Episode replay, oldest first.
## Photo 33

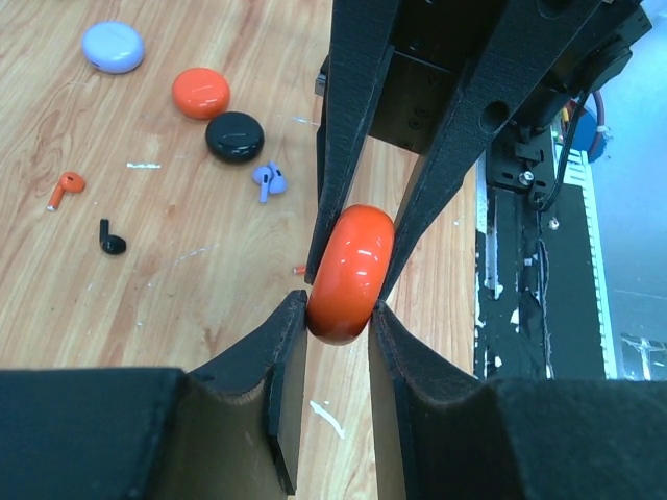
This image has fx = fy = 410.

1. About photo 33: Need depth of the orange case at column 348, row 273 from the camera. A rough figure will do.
12cm.
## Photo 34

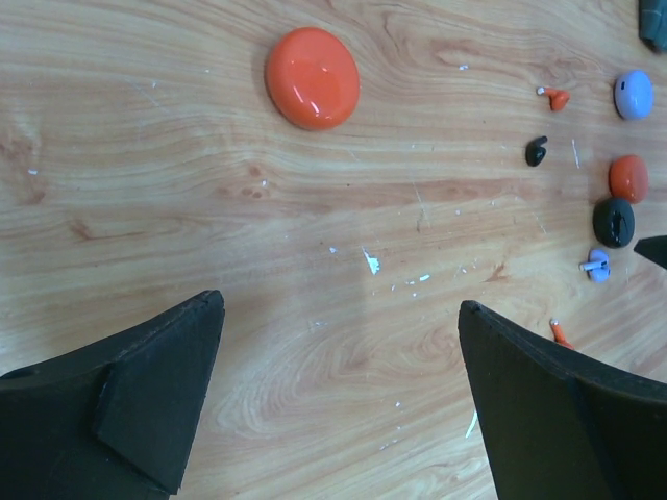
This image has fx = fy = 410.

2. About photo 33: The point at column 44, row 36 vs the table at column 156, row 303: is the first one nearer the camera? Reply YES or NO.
NO.
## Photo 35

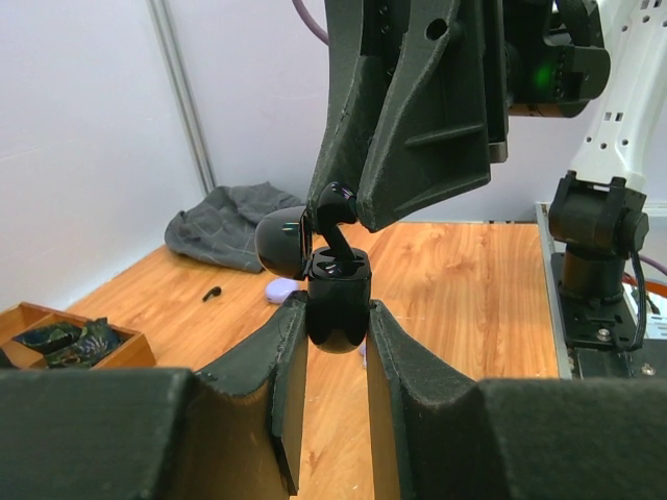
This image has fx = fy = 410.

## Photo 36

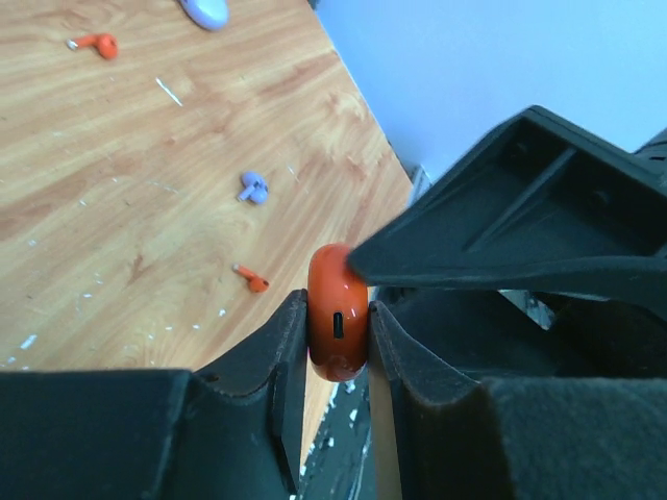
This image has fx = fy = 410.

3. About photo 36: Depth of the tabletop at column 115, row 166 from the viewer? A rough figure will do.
28cm.
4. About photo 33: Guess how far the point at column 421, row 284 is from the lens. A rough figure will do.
34cm.
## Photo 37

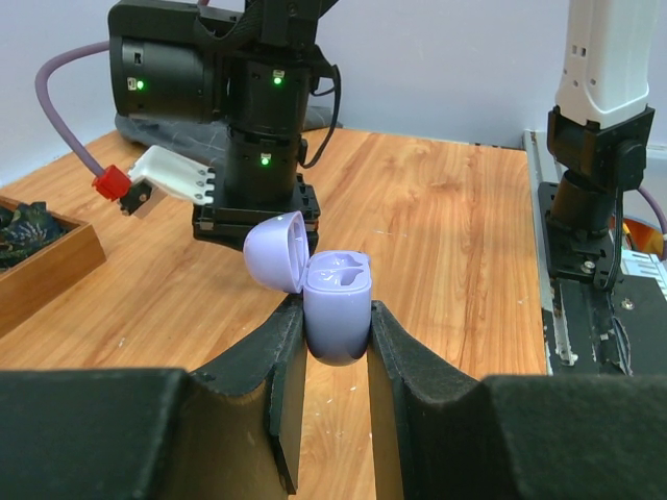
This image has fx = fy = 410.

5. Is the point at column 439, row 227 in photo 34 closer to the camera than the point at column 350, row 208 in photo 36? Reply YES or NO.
YES.
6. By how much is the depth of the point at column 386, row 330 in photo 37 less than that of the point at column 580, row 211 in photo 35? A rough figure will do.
32cm.
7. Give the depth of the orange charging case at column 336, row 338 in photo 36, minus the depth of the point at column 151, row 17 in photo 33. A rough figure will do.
-27cm.
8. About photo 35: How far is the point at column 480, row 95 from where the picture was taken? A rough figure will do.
17cm.
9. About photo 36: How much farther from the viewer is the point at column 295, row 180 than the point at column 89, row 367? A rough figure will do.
22cm.
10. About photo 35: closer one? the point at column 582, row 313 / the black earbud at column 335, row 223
The black earbud at column 335, row 223.
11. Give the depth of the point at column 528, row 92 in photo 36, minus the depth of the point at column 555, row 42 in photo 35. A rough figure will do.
40cm.
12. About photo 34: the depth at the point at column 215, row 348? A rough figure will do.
14cm.
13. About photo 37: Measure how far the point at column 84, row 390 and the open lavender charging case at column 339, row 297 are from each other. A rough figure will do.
8cm.
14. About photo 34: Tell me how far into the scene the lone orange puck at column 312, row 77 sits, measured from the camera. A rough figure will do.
19cm.
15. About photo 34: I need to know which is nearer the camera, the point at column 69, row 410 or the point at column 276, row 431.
The point at column 69, row 410.
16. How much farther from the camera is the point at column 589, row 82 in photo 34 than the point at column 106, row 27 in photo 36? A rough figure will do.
8cm.
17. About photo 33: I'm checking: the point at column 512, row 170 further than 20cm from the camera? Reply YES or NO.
YES.
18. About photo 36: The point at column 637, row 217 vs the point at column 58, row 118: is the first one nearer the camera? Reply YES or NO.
YES.
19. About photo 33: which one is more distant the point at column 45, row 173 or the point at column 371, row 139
The point at column 371, row 139.
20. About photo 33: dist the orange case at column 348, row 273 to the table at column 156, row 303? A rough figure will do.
23cm.
